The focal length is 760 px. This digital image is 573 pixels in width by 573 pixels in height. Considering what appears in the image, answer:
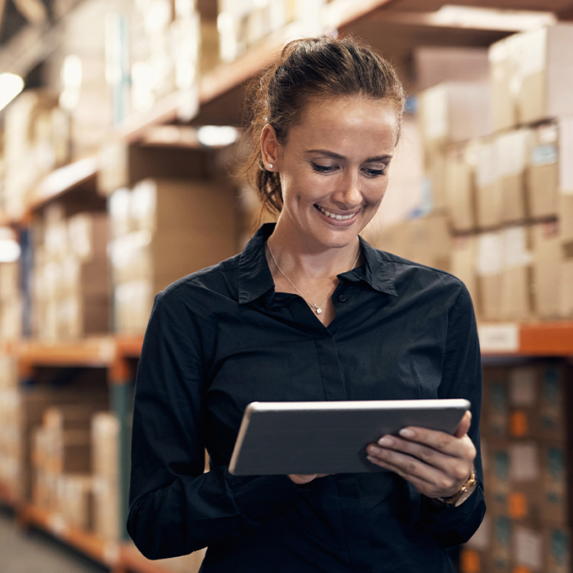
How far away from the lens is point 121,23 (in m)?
3.82

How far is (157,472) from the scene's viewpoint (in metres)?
1.17

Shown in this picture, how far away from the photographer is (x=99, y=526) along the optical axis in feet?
13.1

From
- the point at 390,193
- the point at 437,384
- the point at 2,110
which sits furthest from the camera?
the point at 2,110

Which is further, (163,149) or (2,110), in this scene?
(2,110)

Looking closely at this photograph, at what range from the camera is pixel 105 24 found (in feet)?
20.7

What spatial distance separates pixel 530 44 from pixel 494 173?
34cm

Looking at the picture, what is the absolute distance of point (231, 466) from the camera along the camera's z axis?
3.31 ft

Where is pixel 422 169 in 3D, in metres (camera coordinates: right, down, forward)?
(0.43, -0.37, 2.38)

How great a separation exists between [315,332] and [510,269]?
1.00 metres

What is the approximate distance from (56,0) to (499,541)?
607 centimetres

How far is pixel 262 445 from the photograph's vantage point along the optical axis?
0.98m

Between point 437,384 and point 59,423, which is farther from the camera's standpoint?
point 59,423

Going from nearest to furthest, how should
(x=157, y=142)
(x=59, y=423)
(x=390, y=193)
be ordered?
(x=390, y=193), (x=157, y=142), (x=59, y=423)

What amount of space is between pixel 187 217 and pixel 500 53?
1.77m

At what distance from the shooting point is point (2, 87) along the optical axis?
7.49 metres

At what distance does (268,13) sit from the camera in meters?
2.63

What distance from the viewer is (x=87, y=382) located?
553 centimetres

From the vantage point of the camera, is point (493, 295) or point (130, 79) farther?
point (130, 79)

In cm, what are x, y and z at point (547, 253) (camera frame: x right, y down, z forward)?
(65, -8, 190)

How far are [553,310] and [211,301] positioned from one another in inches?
40.4

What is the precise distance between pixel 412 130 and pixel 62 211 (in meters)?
2.67

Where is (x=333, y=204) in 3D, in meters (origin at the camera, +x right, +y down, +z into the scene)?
(0.07, -0.13, 1.17)
